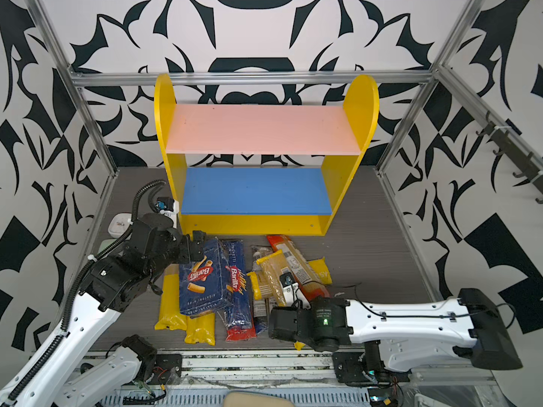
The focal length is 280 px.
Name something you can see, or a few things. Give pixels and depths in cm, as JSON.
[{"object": "blue Barilla spaghetti bag", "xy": [236, 316], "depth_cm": 78.2}, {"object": "yellow shelf unit", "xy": [262, 170], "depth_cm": 126.7}]
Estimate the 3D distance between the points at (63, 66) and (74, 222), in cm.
51.5
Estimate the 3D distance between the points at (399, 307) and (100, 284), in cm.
49.1
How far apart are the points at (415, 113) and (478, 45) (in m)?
0.268
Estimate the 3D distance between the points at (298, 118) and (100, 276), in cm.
62.4
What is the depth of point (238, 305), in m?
0.795
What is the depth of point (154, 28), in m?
0.845
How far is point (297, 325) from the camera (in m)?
0.549
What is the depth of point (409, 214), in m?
1.097
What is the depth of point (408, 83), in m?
0.986
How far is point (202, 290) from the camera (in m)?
0.789
